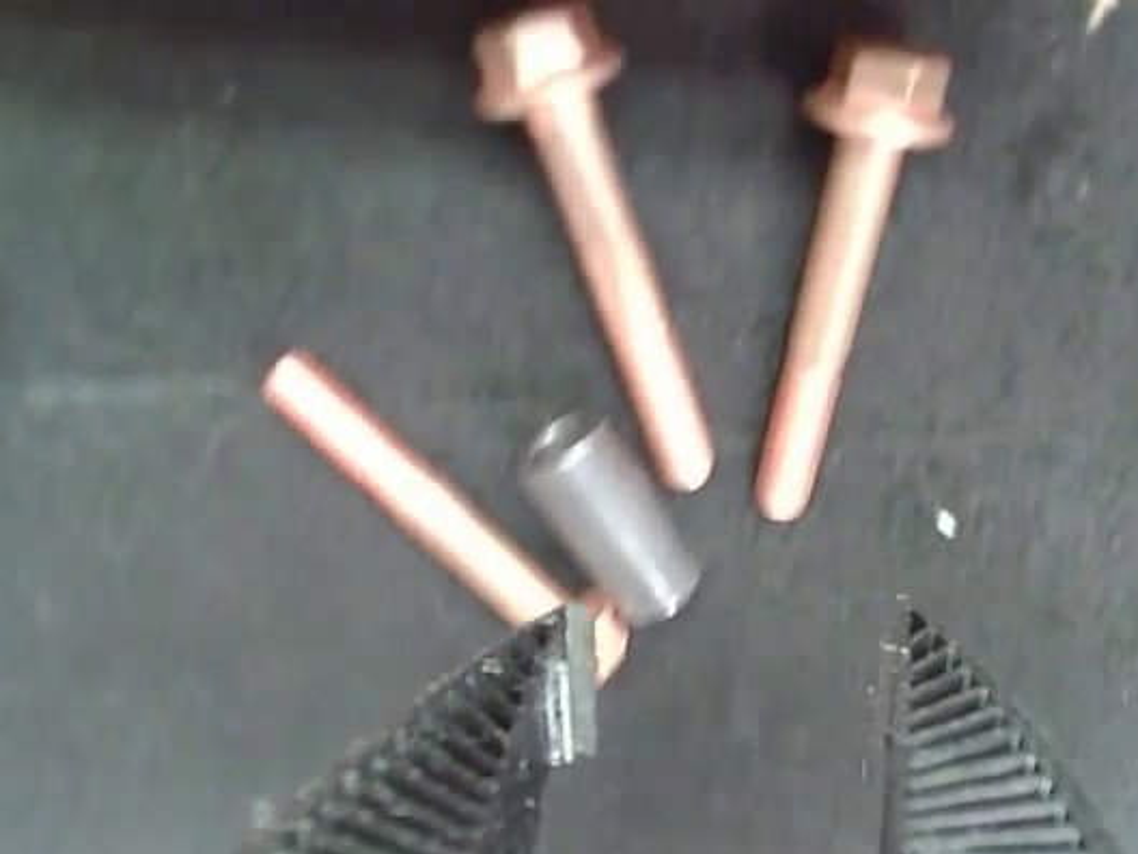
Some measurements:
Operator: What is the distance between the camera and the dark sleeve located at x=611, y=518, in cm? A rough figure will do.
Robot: 15 cm
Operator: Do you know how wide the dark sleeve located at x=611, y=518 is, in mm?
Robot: 17 mm
